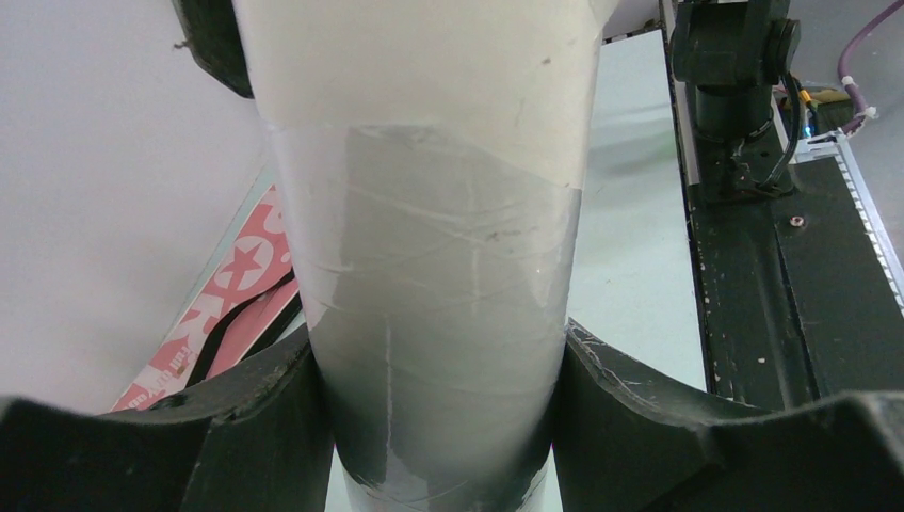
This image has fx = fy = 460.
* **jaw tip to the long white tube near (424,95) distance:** 3.8 inches.
